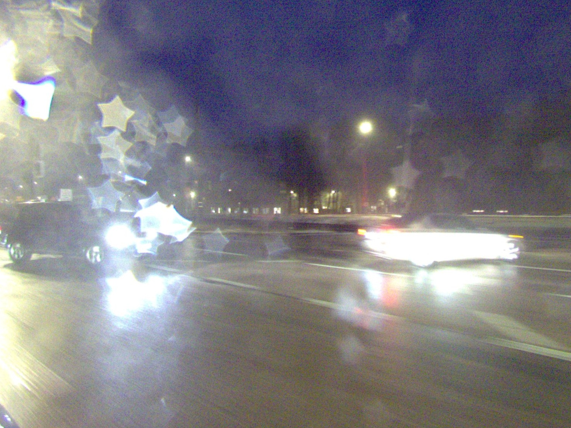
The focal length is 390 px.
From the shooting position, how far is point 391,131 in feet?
195

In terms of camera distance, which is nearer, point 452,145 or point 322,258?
point 322,258

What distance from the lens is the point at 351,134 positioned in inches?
2292

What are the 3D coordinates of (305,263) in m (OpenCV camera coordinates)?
(0.57, 1.37, 10.97)

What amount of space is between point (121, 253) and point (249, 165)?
65503 mm

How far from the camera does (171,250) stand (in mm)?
14577

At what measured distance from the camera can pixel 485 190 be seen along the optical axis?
47678 millimetres

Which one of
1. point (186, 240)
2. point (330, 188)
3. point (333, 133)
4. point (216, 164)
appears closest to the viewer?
point (186, 240)

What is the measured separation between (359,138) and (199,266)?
5072cm

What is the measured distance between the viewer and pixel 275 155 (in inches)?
2915

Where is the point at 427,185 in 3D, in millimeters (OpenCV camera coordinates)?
(20246, -3926, 54761)

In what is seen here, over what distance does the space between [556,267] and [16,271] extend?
43.5 feet

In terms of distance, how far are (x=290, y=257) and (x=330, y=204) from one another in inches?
1972

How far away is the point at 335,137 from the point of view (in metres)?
60.6

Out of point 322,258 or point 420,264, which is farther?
point 322,258

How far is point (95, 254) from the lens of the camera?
33.9ft

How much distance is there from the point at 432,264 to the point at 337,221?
2384 cm

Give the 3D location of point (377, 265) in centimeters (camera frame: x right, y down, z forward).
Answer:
(243, 133, 1019)

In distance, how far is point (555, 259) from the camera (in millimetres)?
10952

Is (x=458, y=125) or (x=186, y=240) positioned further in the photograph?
(x=458, y=125)

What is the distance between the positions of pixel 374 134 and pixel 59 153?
43692mm

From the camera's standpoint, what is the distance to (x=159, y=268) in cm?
1012

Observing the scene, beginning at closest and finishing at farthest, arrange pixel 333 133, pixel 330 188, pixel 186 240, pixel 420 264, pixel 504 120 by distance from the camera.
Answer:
pixel 420 264 → pixel 186 240 → pixel 504 120 → pixel 330 188 → pixel 333 133
